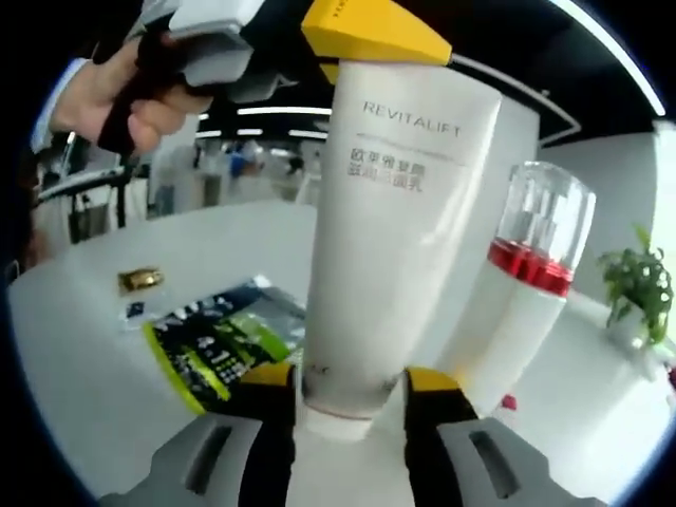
<question>how far between the white tube at pixel column 396, row 210 and the spot at pixel column 365, row 241</question>
<answer>1.2 cm</answer>
<question>Checking: how far is the white tube at pixel column 396, row 210 from my camera right now?</question>
<answer>5.8 cm</answer>
<question>Distance of the spot at pixel column 517, row 306 from the lens?</question>
<answer>6.8 cm</answer>
<question>Need depth of the spot at pixel column 200, row 278 from the camera.</question>
<answer>23.1 cm</answer>
<question>Which is closer to where the photo was taken from, the spot at pixel column 187, row 258 or the upright white bottle at pixel column 523, row 284?</question>
<answer>the upright white bottle at pixel column 523, row 284</answer>
<question>what is distance of the spot at pixel column 436, row 269 to the camera</question>
<answer>6.6 cm</answer>
